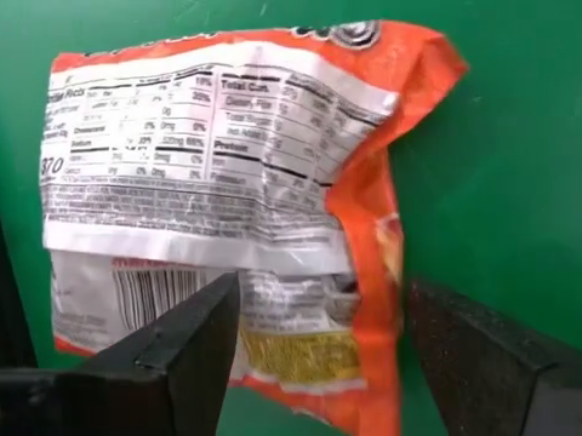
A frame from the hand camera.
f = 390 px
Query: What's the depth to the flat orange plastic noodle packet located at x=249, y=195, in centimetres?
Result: Around 10.3 cm.
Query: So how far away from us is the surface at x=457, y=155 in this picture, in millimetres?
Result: Looks like 112 mm.
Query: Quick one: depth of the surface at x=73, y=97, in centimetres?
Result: 12.3 cm from the camera.
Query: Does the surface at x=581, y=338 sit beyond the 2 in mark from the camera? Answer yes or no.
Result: yes
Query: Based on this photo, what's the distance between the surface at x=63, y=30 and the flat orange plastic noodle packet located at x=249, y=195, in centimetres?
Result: My estimate is 15.1 cm.
